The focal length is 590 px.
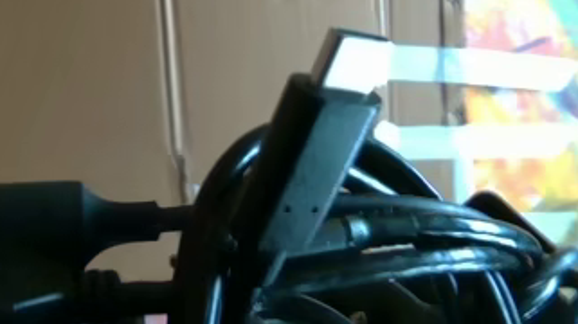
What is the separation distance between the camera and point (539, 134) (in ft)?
3.00

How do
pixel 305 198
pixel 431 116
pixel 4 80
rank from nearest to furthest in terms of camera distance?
pixel 305 198 < pixel 4 80 < pixel 431 116

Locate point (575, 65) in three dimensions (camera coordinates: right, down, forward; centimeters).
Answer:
(40.9, -14.1, 90.8)

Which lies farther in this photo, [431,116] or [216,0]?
[431,116]

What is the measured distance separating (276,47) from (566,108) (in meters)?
0.44

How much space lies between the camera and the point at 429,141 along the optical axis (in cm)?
88.4

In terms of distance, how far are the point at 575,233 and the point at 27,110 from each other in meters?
0.82

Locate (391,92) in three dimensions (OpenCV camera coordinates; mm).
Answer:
(142, -100, 862)

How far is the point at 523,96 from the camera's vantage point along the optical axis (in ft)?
2.96

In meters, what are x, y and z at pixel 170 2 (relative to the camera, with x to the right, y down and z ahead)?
(-0.162, -0.217, 0.772)

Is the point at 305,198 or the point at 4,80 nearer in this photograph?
the point at 305,198

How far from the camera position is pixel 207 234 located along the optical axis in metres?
0.09

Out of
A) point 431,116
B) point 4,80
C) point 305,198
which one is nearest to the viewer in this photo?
point 305,198

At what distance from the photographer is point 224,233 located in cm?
9.4

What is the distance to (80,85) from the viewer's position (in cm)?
76.0

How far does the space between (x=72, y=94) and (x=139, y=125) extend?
0.327 feet

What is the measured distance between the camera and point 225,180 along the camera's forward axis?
0.10 meters

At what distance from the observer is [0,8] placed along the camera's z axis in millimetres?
721

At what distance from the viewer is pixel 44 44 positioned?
29.15 inches

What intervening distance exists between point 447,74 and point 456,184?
16.2 centimetres

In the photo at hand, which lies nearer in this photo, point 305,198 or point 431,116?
point 305,198

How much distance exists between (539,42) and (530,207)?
0.24 m

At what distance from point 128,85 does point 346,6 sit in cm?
32.3
